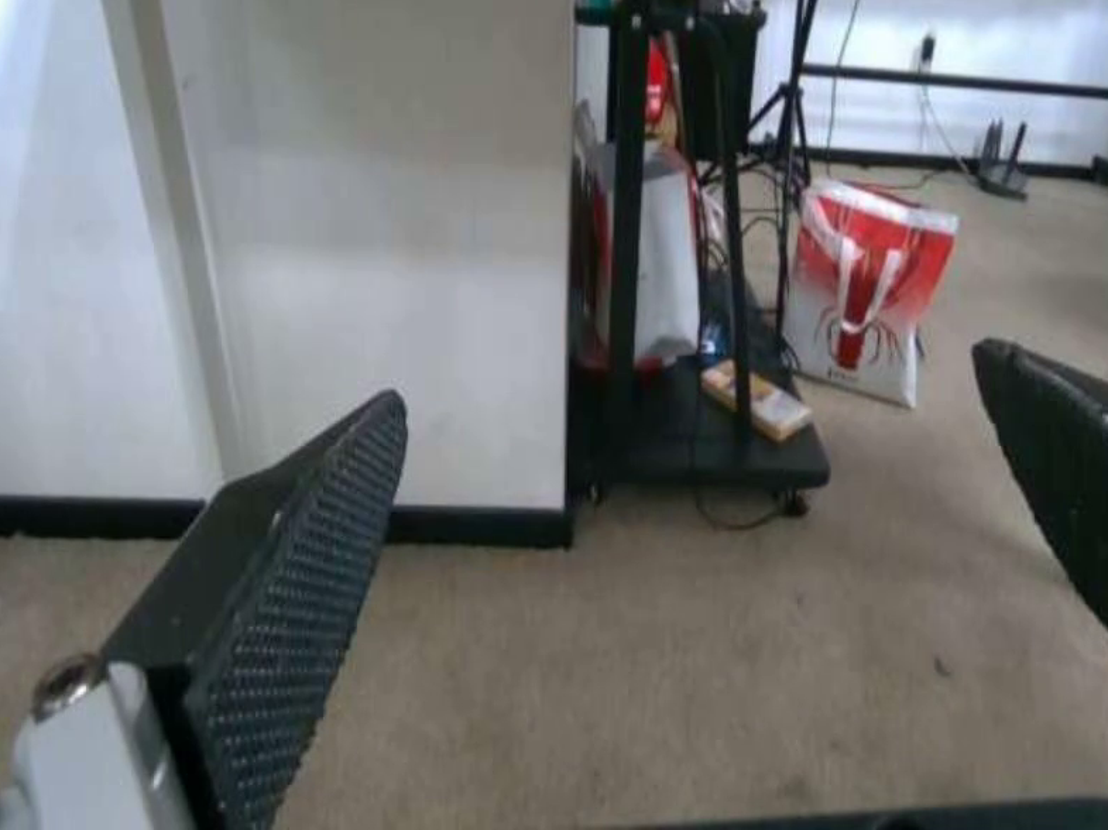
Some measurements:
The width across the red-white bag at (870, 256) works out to 0.26 metres.
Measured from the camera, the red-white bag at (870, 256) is 1.32 metres away.
